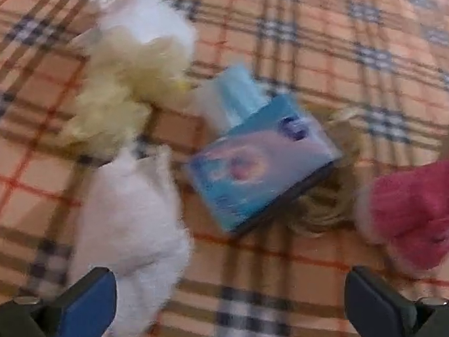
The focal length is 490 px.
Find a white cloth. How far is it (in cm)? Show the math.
Location: (133, 232)
Edges: (70, 266), (190, 253)
Apparent size = √((190 - 70)² + (266 - 253)²) = 121 px
Real size ≈ 5.5 cm
Distance = focal length × real size / apparent size = 490 × 5.5 / 121 = 22.3 cm
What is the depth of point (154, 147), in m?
0.312
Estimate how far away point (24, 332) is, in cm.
8.5
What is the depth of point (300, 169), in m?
0.259
